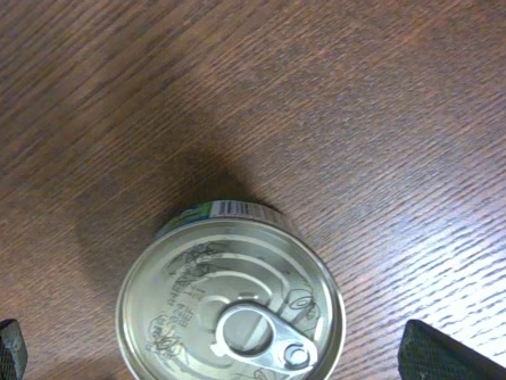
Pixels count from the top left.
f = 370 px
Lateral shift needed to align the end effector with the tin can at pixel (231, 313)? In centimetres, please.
For the tin can at pixel (231, 313): 0.6 cm to the right.
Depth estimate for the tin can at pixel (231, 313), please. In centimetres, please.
Roughly 12.1 cm from the viewpoint.
